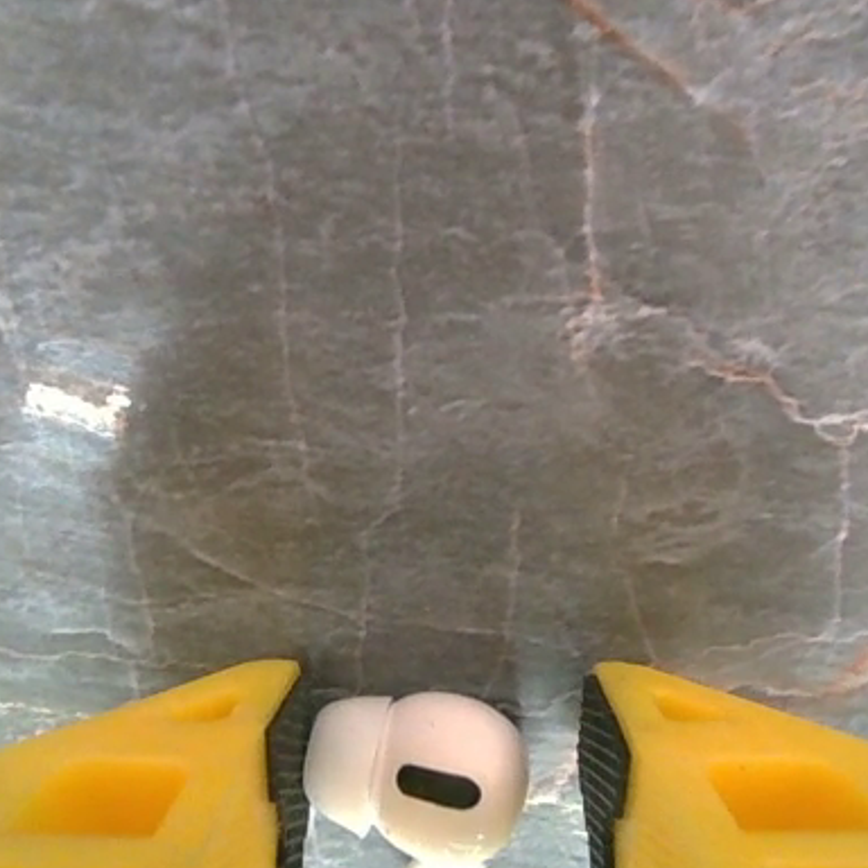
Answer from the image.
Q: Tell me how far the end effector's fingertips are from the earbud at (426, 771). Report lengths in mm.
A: 13 mm
